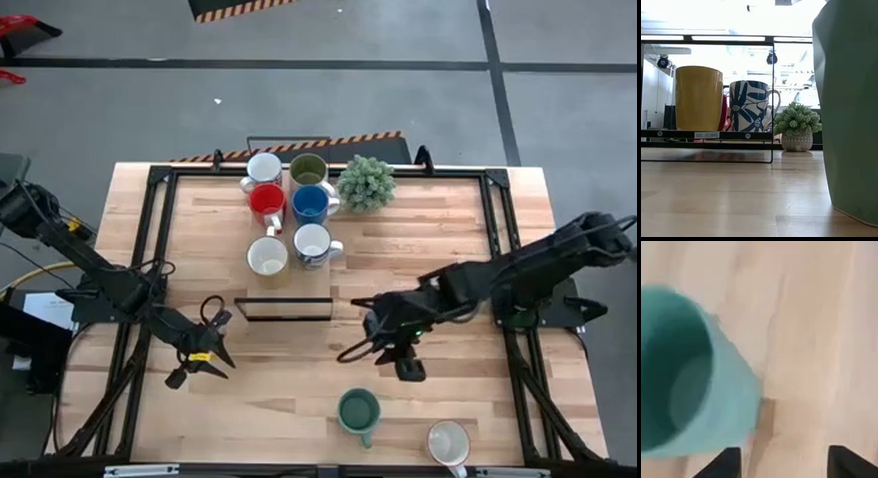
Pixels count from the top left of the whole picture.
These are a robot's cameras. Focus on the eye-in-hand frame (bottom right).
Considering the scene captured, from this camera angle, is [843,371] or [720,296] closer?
[843,371]

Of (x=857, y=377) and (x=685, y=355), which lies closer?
(x=857, y=377)

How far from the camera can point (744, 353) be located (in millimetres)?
289

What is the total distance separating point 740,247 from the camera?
0.315 meters

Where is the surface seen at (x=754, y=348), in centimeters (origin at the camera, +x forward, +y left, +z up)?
(28.7, 0.4, 0.7)

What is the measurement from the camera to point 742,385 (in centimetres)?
22.4

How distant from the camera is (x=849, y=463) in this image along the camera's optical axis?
92 millimetres

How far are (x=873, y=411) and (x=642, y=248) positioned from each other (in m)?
0.232

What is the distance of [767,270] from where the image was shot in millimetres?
302

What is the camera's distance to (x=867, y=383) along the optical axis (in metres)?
0.258

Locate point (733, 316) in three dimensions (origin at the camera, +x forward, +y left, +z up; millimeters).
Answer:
(300, 19, 31)

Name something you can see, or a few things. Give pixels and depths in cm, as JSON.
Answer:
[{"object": "teal mug", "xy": [652, 370], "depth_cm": 26.3}]

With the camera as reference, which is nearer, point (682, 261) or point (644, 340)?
point (644, 340)

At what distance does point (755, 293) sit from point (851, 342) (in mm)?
81

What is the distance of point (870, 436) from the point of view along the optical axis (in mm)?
248

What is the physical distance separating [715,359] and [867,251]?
0.158m

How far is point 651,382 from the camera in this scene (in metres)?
0.266

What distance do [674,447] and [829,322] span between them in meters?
0.145
